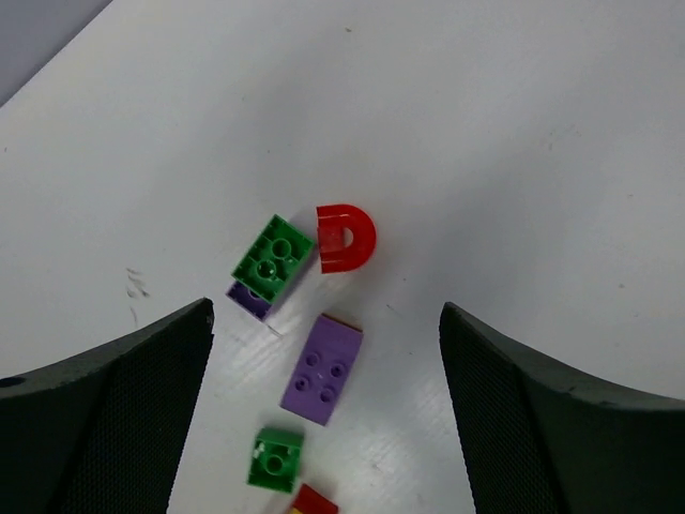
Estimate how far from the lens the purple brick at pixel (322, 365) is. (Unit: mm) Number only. 250
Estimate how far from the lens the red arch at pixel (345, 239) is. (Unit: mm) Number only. 295
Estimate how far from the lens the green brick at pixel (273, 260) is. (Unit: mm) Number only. 265
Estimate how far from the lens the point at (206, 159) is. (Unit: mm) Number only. 307
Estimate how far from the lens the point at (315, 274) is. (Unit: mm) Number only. 300
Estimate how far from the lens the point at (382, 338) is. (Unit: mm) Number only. 297
